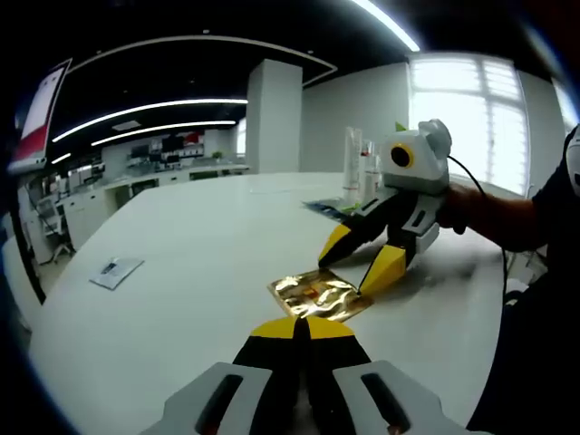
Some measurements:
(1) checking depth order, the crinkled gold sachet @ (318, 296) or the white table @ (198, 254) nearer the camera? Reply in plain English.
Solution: Between the crinkled gold sachet @ (318, 296) and the white table @ (198, 254), the one that comes first in depth is the crinkled gold sachet.
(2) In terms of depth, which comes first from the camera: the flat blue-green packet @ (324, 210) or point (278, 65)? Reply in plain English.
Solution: Of the flat blue-green packet @ (324, 210) and point (278, 65), the shallower in depth is the flat blue-green packet @ (324, 210).
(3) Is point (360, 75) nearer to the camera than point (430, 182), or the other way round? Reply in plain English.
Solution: The nearer to the camera, of point (430, 182) and point (360, 75), is point (430, 182).
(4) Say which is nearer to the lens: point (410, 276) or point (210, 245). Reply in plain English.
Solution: Point (410, 276) and point (210, 245) differ in depth, and the closer of them is point (410, 276).
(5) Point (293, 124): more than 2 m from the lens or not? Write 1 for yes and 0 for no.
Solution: 1
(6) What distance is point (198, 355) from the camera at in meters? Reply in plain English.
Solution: The distance between the camera and point (198, 355) comes out to 0.084 m.
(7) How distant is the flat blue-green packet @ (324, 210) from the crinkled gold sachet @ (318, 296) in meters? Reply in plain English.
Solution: Taking depth into account, the crinkled gold sachet @ (318, 296) and the flat blue-green packet @ (324, 210) are 0.244 m apart.
